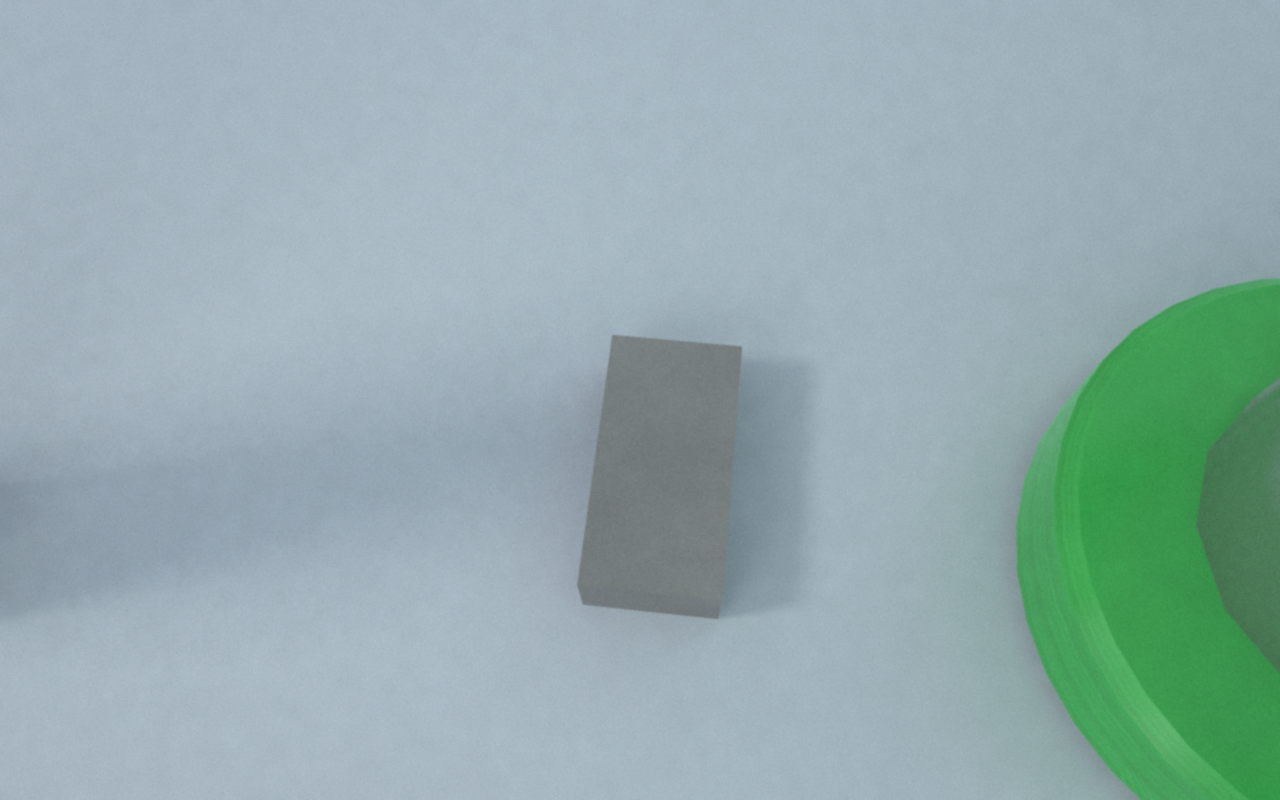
**Determine the distance from the spot at (1099, 350) to the block at (662, 478). [inches] Round it. Spell it out.**
Five inches.

**Determine the distance from the spot at (1144, 269) to the spot at (1155, 660). [inches] Round it. Spell it out.**
Five inches.

**Determine the distance from the spot at (1186, 339) to the spot at (653, 605). [inches] Round it. Spell it out.**
Six inches.

**Determine the distance from the spot at (845, 3) to the spot at (1094, 347). [inches] Round it. Spell it out.**
Six inches.

**How far is the block at (662, 478) from where the picture was taken, in inches? Round it. Spell it out.**
Ten inches.

**Out of the spot at (1094, 347) and the spot at (1186, 339), which is closer in?**
The spot at (1186, 339).

**Need depth of the spot at (1099, 350) from the camera. [inches] Round it. Spell it out.**
Eleven inches.

**The spot at (1155, 660) — depth, in inches? Round it. Spell it out.**
Eight inches.

